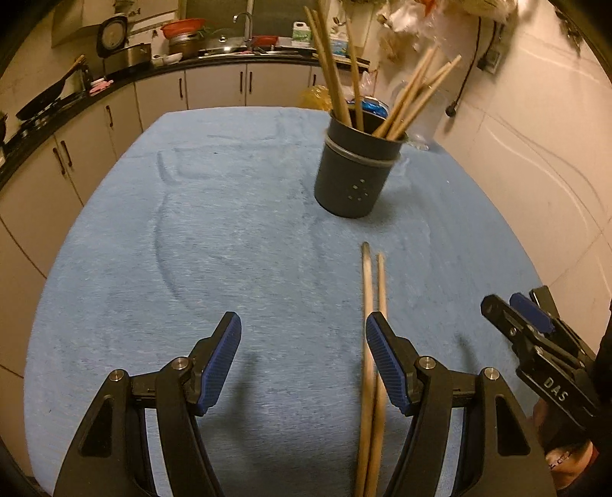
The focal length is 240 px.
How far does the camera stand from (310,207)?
0.255 m

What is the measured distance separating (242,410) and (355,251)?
171 mm

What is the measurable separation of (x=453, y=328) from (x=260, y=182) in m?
0.266

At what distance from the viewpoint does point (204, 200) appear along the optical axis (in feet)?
0.791

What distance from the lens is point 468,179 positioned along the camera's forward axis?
0.404 meters

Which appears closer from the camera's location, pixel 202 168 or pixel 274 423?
pixel 274 423

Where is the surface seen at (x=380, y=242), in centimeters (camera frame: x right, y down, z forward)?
(8.0, -1.3, 23.8)

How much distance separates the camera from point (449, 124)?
58.3 cm

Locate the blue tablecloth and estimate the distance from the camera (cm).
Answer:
(230, 248), 20.6 cm

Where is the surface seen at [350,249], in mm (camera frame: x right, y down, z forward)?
(45, -5, 226)

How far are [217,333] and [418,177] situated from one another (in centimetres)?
38.1

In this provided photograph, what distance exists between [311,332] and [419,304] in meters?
0.105

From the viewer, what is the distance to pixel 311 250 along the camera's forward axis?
0.713 feet

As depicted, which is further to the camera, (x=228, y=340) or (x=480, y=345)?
(x=480, y=345)

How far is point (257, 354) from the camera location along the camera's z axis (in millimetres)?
152

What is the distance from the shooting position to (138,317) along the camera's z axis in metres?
0.149

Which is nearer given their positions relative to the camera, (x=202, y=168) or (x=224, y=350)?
(x=224, y=350)

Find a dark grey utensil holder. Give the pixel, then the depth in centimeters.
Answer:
[353,179], 21.6 centimeters

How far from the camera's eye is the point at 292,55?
101.1 cm
